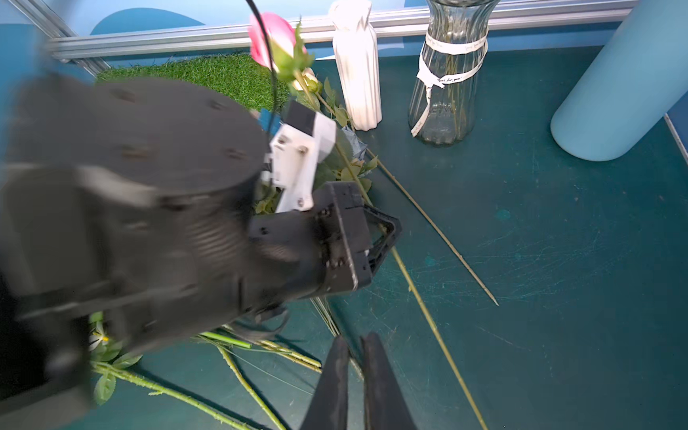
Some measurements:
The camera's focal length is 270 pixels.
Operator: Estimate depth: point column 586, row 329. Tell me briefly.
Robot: Looking through the camera, point column 586, row 329 is about 11.6in away.
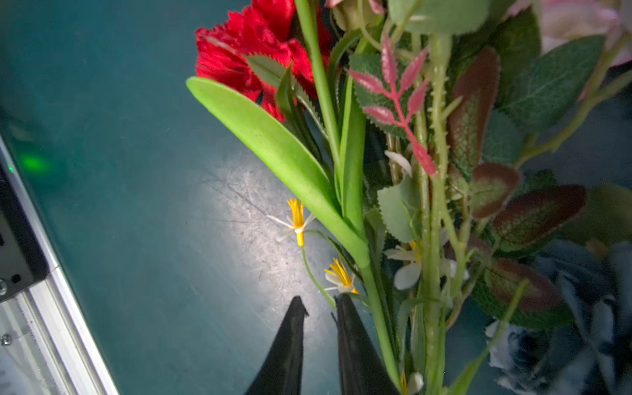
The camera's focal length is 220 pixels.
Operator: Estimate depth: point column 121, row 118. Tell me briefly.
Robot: Looking through the camera, point column 121, row 118 is about 6.5in away.
